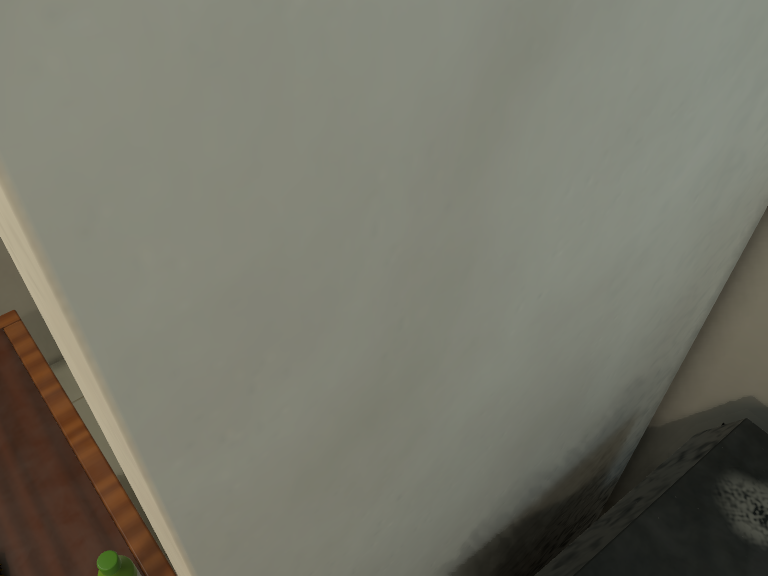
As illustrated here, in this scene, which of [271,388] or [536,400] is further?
[536,400]

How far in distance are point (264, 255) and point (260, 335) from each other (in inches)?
1.84

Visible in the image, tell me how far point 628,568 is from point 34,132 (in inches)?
28.54

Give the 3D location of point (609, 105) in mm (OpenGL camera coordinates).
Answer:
(133, 108, -405)

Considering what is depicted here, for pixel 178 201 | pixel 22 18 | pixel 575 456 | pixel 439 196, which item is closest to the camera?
pixel 22 18

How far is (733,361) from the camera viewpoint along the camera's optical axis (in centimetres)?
94.5

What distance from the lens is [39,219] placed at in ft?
0.688

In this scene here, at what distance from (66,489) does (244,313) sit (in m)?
1.093

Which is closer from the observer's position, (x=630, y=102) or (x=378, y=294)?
(x=378, y=294)

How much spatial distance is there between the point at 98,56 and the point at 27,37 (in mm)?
19

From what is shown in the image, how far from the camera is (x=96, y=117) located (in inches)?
7.98

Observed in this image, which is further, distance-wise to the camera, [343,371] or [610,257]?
[610,257]

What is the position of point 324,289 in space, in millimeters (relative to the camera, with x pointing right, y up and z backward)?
(-28, -1, -327)

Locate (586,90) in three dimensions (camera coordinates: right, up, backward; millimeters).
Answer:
(111, 109, -377)

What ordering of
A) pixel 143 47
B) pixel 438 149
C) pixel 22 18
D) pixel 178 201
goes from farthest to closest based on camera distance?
1. pixel 438 149
2. pixel 178 201
3. pixel 143 47
4. pixel 22 18

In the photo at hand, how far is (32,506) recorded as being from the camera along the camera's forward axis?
3.892 feet

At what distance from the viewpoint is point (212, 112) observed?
22.8 centimetres

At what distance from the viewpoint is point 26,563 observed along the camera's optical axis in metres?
1.119

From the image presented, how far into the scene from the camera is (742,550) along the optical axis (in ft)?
2.430

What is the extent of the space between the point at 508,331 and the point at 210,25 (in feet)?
1.144

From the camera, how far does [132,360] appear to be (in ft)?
0.888

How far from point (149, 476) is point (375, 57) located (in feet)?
0.707

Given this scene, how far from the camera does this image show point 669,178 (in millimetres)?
539
